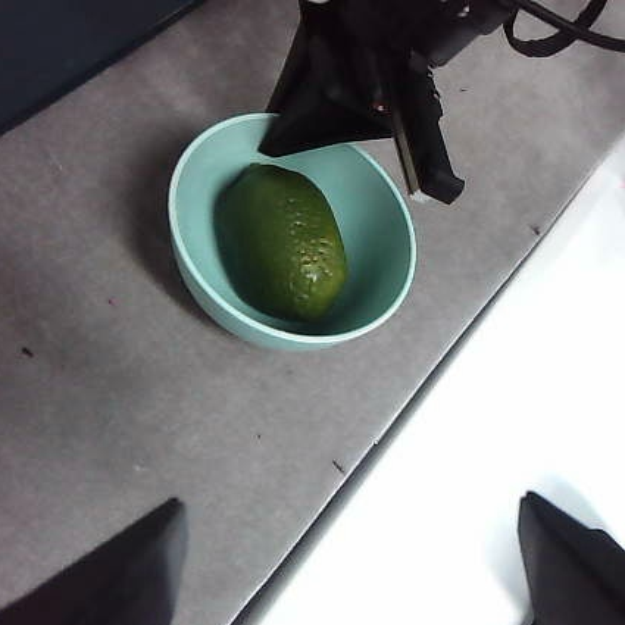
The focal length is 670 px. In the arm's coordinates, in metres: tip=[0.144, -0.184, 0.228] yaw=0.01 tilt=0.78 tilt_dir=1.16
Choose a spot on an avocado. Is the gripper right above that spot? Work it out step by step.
Avocado: pixel (283, 240)
Going straight down, the gripper lands at: (188, 560)
Gap right in the image: about 0.025 m
Gap up in the image: about 0.144 m
Image right, in the arm's axes = (cos(yaw), sin(yaw)) = (cos(0.01), sin(0.01)) = (1.000, 0.010)
Image up, in the arm's axes = (-sin(yaw), cos(yaw)) = (-0.010, 1.000)
Move = gap right * image right + gap up * image up = 0.025 * (1.000, 0.010) + 0.144 * (-0.010, 1.000) = (0.024, 0.144) m
Goal = tip + move = (0.144, -0.184) + (0.024, 0.144) = (0.168, -0.040) m
Length of the move = sqrt(0.024^2 + 0.144^2) = 0.146 m
Lined up (within 0.02 m)? 0.146 >= 0.02, so no
